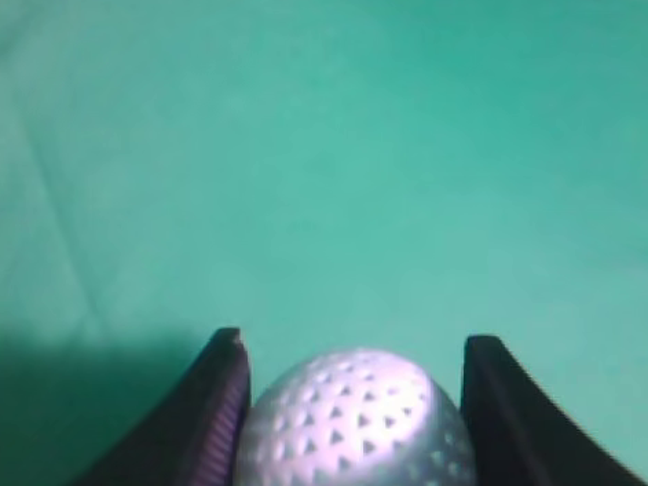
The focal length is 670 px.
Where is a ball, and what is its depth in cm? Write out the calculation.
Location: (354, 448)
Endpoints: (241, 443), (469, 443)
Size in the image = 469 - 241 = 228 px
True size ≈ 3.3 cm
Distance = focal length * true size / size in the image = 670 * 3.3 / 228 = 9.7 cm
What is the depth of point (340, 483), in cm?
8.9
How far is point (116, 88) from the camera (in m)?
0.300
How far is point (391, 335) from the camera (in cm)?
21.5
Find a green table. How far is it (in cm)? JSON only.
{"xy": [370, 125], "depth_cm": 27.9}
